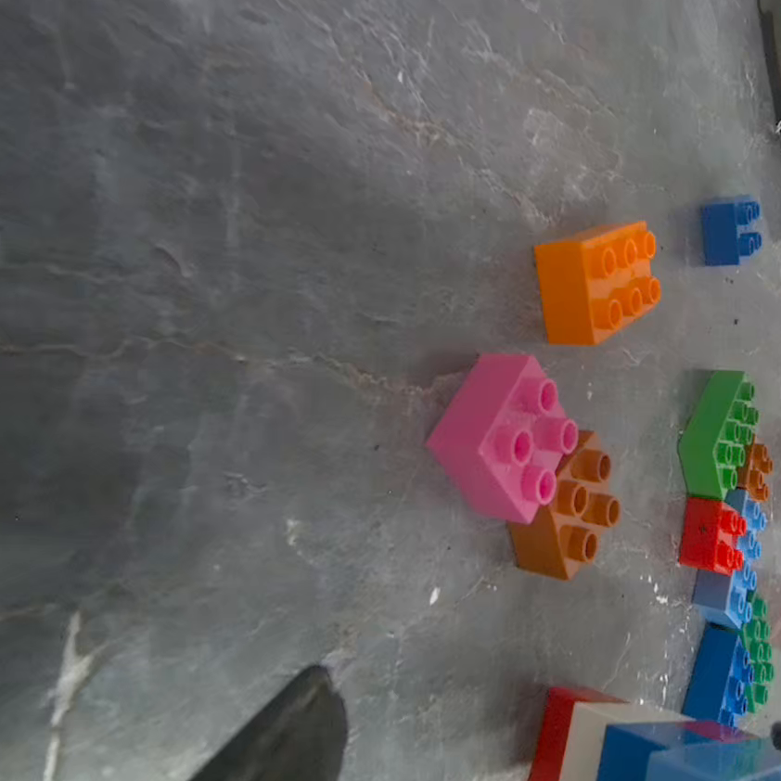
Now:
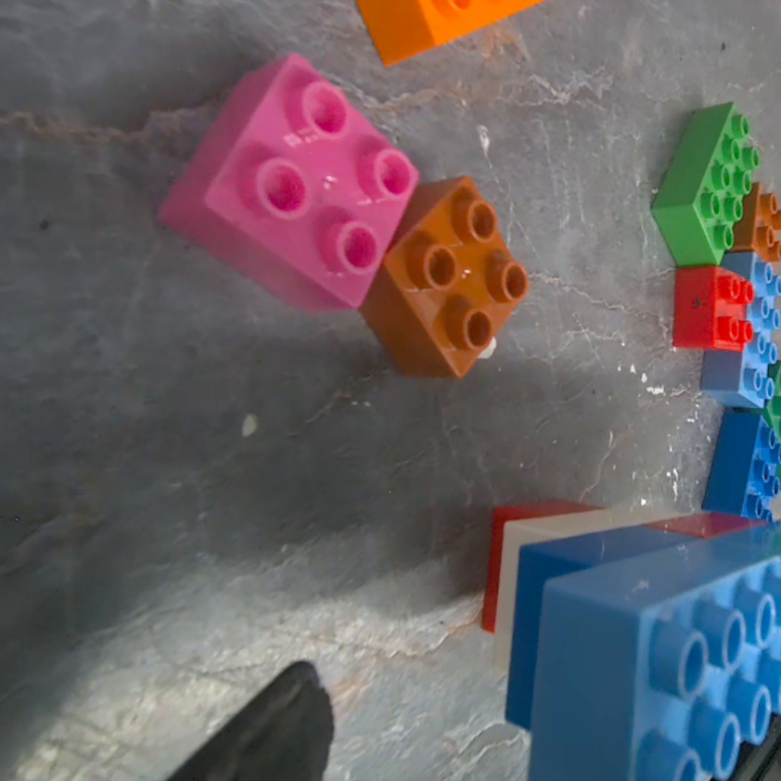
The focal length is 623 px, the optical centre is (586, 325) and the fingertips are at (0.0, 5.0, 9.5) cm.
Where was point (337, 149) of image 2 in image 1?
[548, 421]
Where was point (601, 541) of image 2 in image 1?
[660, 728]
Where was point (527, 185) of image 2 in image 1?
[607, 427]
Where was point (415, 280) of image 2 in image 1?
[560, 507]
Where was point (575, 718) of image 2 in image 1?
out of view
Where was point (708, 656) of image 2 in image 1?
out of view
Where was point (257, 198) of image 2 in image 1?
[508, 452]
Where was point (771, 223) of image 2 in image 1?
[760, 467]
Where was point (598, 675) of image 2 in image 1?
out of view
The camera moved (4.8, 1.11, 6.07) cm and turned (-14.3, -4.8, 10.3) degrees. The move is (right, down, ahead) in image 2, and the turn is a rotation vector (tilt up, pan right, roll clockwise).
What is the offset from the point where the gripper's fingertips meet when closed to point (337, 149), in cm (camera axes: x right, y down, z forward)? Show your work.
Match in image 1: (548, 421)
Lens distortion: small
With the camera's turn undone = (548, 421) rotated by (14.3, 4.8, -10.3) degrees = (604, 266)
Disparity in x = 604 − 337 = 267 px
Pixels from centre = 604 − 586 = 18 px
Depth = (focal length × move right − pixels from centre × move ahead) ÷ disparity = (623 × 4.8 − 18 × 6.07) ÷ 267 = (2990.4 − 109.26) ÷ 267 = 2881.14 ÷ 267 = 10.8 cm
Right of the camera ≈ -4.3 cm
Down from the camera ≈ -2.9 cm
From the fingertips = (right, down, depth) − fingertips = (-4.3, -2.9, 10.8) − (0.0, 5.0, 9.5) = (-4.3, -7.9, 1.3) cm
Between the fingers? no
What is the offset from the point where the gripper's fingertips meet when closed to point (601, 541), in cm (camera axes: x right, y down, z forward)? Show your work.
Match in image 1: (660, 728)
Lens distortion: small
With the camera's turn undone = (660, 728) rotated by (14.3, 4.8, -10.3) degrees = (753, 519)
Disparity in x = 753 − 601 = 152 px
Pixels from centre = 753 − 586 = 167 px
Depth = (focal length × move right − pixels from centre × move ahead) ÷ disparity = (623 × 4.8 − 167 × 6.07) ÷ 152 = (2990.4 − 1013.69) ÷ 152 = 1976.71 ÷ 152 = 13.0 cm
Right of the camera ≈ 0.3 cm
Down from the camera ≈ 4.2 cm
From the fingertips = (right, down, depth) − fingertips = (0.3, 4.2, 13.0) − (0.0, 5.0, 9.5) = (0.3, -0.8, 3.5) cm
Between the fingers? no
